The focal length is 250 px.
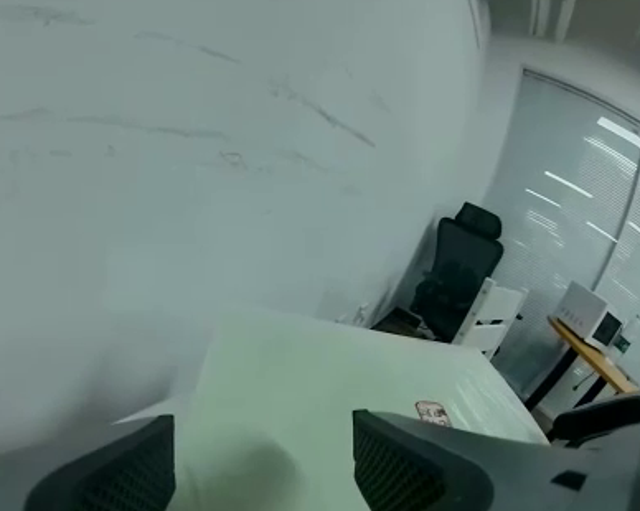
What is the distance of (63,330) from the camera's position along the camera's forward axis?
20.6 centimetres

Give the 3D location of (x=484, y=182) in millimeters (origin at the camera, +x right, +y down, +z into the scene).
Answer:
(1266, -583, 1828)

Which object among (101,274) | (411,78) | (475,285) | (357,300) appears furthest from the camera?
(475,285)

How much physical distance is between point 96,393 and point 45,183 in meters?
0.331

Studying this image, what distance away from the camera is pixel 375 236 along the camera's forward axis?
3.277 ft

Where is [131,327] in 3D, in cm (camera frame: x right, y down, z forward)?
(-27.9, 10.2, 29.3)

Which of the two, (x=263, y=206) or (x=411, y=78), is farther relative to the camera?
(x=411, y=78)

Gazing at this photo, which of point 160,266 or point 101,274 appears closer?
point 101,274

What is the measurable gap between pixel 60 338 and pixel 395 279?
5.525 ft

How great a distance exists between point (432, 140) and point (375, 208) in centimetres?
56.5

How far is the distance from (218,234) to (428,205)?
4.788 feet

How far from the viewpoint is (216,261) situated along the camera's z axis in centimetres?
39.9

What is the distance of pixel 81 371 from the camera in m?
0.234

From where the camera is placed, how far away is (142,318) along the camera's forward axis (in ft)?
1.008

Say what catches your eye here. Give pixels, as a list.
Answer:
- folder (304,396)

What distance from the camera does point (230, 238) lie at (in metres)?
0.404

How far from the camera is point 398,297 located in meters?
2.142

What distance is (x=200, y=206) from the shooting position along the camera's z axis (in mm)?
335
